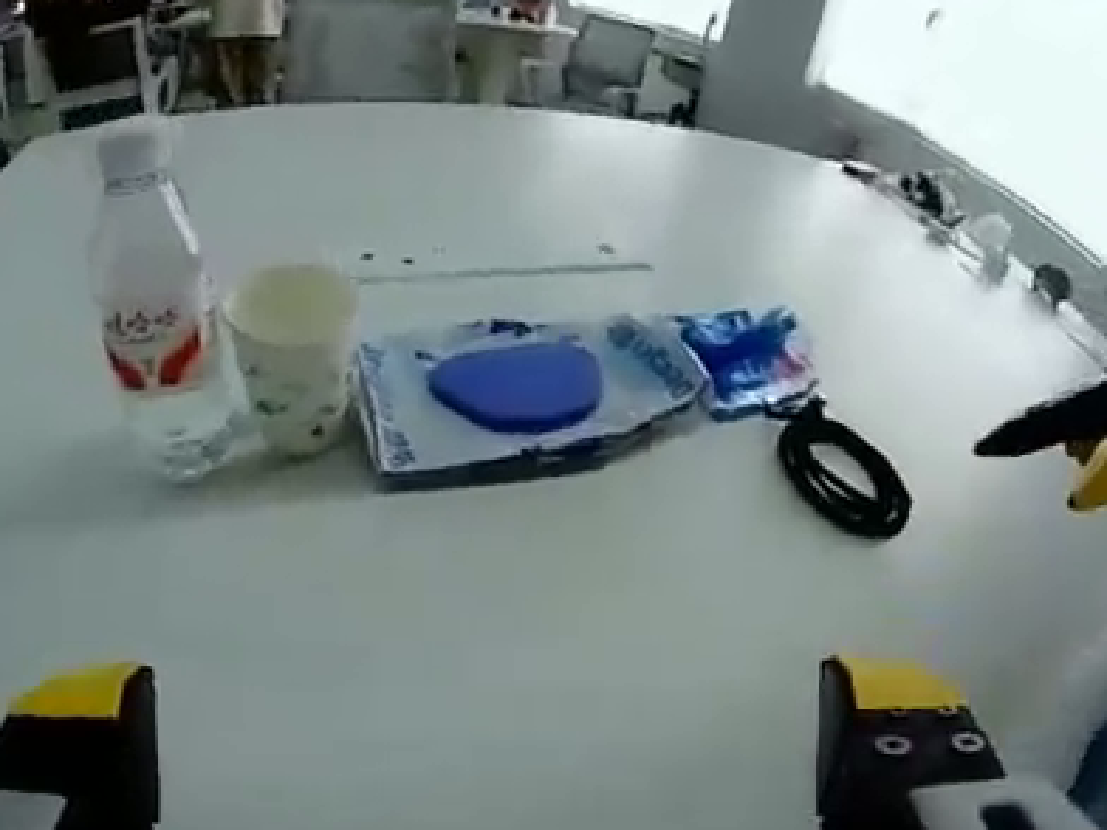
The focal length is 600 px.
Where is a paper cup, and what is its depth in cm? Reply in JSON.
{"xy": [289, 314], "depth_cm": 27.2}
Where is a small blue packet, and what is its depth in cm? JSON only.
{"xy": [755, 357], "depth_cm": 42.2}
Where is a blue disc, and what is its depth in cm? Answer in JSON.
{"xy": [529, 388], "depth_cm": 35.2}
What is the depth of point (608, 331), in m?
0.412
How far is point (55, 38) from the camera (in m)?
1.425
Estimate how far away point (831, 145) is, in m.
2.191
